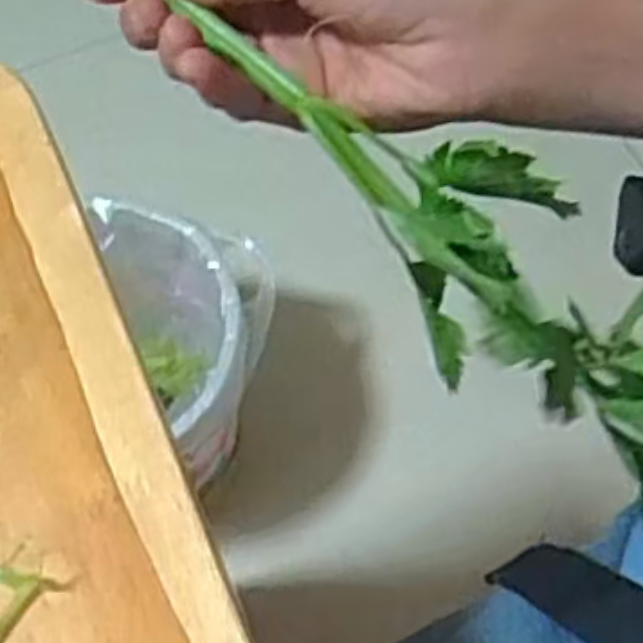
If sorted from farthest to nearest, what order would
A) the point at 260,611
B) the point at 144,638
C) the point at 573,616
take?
the point at 260,611
the point at 573,616
the point at 144,638

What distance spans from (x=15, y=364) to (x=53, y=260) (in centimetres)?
3.9

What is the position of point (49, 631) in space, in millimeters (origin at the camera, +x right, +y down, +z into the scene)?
(-75, 86, 311)

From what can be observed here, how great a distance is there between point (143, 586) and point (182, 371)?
750 millimetres

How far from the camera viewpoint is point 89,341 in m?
0.351

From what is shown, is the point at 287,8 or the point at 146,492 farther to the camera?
the point at 287,8

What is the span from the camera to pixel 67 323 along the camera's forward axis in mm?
353

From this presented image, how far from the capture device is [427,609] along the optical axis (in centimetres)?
107.4

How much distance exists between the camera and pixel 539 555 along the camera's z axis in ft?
1.664

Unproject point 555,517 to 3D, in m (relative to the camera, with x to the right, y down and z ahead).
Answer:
(0.226, 0.189, 1.085)

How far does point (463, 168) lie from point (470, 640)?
0.716ft

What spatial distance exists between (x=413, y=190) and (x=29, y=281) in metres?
0.127

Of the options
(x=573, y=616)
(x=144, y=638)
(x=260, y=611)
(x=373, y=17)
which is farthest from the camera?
(x=260, y=611)

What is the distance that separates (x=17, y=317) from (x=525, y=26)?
0.184 m

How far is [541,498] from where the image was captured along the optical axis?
1.090m

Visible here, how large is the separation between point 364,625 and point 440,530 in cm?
11.7

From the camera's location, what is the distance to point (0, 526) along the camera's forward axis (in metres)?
0.324

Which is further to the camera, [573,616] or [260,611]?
[260,611]

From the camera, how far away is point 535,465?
1092mm

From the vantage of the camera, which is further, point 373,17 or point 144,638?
point 373,17

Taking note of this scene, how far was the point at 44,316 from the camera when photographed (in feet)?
1.159

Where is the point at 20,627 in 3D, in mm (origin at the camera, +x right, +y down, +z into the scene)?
(-84, 85, 311)

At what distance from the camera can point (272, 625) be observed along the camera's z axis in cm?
107.2
